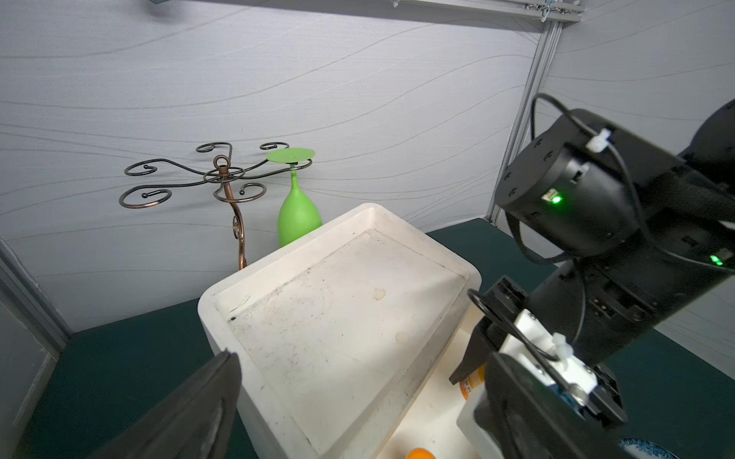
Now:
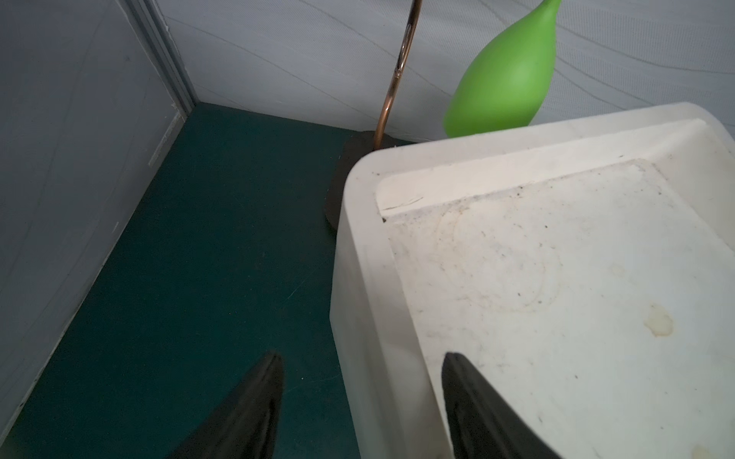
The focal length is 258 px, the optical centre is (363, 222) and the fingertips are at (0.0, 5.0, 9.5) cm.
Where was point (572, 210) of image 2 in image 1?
[336, 266]
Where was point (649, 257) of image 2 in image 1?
[370, 268]
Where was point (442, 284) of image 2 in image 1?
[271, 330]
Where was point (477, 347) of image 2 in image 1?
[292, 348]
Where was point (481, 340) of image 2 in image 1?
[294, 344]
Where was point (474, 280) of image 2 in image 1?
[288, 320]
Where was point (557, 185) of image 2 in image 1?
[328, 259]
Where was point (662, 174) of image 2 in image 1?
[378, 232]
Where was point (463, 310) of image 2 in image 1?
[283, 336]
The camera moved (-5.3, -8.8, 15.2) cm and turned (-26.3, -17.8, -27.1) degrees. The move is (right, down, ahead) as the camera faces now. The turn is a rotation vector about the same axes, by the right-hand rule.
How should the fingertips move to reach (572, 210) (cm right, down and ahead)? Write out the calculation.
Same point in image 1: (336, 266)
Lens distortion: small
Corrected for the turn = (336, 266) rotated by (26.3, 17.8, 27.1) degrees = (427, 150)
Disparity in x = 427 - 572 = -145 px
Pixels from centre = 427 - 363 = 64 px
Depth = (focal length * move right - pixels from centre * move ahead) / disparity = (258 * (-5.3) - 64 * 15.2) / (-145) = (-1367.4 - 972.8) / (-145) = -2340.2 / (-145) = 16.1 cm
Right of the camera = (x - centre x) * depth / focal length = (572 - 363) * 16.1 / 258 = 13.0 cm
Down from the camera = (y - centre y) * depth / focal length = (210 - 222) * 16.1 / 258 = -0.7 cm
Offset = (right, down, depth) - fingertips = (13.0, -0.7, 16.1) - (0.0, 5.0, 9.5) = (13.0, -5.7, 6.6) cm
Between the fingers? no
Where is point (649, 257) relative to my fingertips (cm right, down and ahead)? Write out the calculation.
Same point in image 1: (370, 268)
Lens distortion: small
Corrected for the turn = (370, 268) rotated by (26.3, 17.8, 27.1) degrees = (458, 168)
Disparity in x = 458 - 649 = -191 px
Pixels from centre = 458 - 363 = 95 px
Depth = (focal length * move right - pixels from centre * move ahead) / disparity = (258 * (-5.3) - 95 * 15.2) / (-191) = (-1367.4 - 1444) / (-191) = -2811.4 / (-191) = 14.7 cm
Right of the camera = (x - centre x) * depth / focal length = (649 - 363) * 14.7 / 258 = 16.3 cm
Down from the camera = (y - centre y) * depth / focal length = (257 - 222) * 14.7 / 258 = 2.0 cm
Offset = (right, down, depth) - fingertips = (16.3, 2.0, 14.7) - (0.0, 5.0, 9.5) = (16.3, -3.0, 5.2) cm
Between the fingers? no
